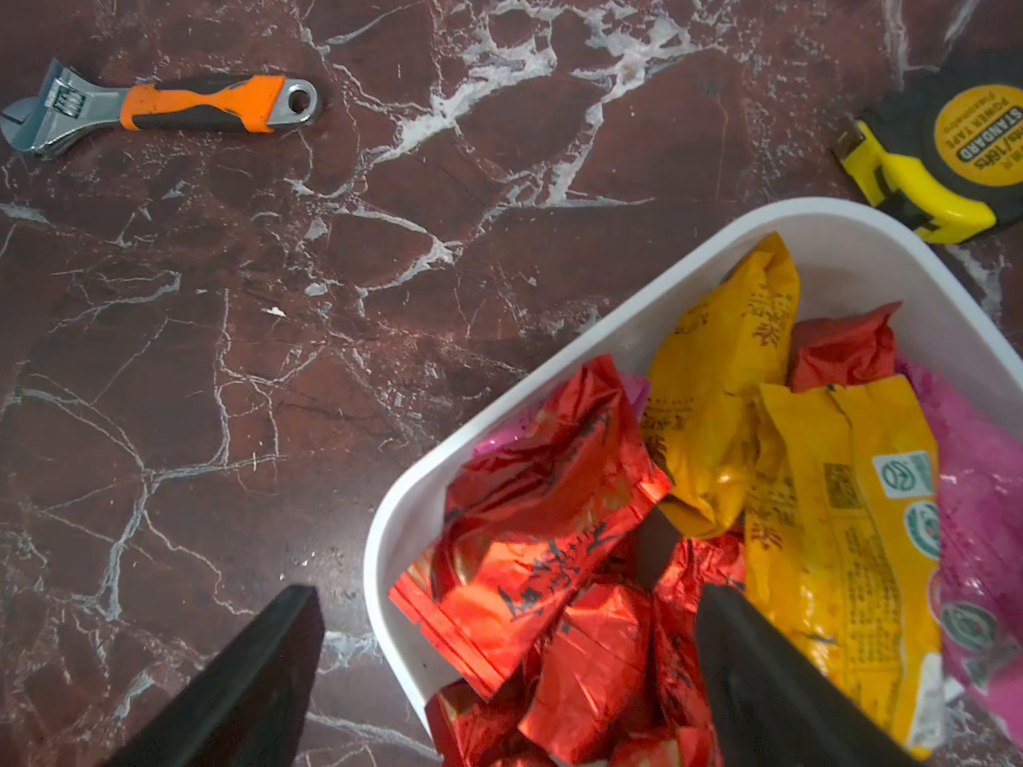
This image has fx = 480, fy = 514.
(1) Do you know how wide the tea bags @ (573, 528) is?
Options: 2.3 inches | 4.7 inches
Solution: 2.3 inches
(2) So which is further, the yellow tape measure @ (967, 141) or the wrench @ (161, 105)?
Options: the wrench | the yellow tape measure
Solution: the wrench
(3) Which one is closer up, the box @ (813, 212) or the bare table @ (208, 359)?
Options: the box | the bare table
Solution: the box
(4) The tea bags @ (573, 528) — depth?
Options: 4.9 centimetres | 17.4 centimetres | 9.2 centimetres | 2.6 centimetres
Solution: 17.4 centimetres
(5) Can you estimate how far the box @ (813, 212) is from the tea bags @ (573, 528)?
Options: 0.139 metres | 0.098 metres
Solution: 0.139 metres
